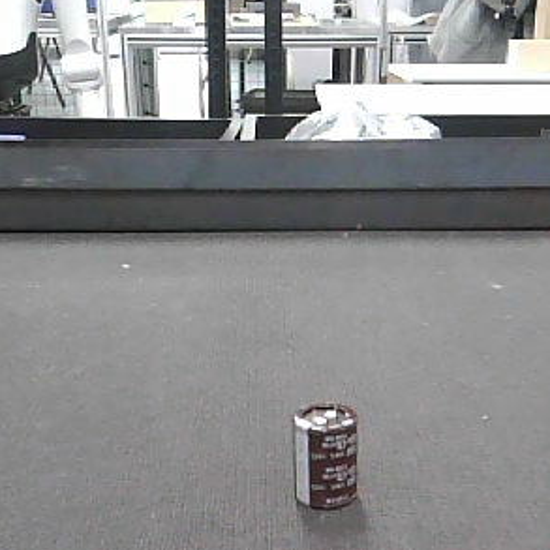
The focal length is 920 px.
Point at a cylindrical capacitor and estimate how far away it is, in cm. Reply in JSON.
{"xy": [327, 457], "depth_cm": 41.9}
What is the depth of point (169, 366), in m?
0.593
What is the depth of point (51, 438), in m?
0.503
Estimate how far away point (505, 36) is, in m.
3.043
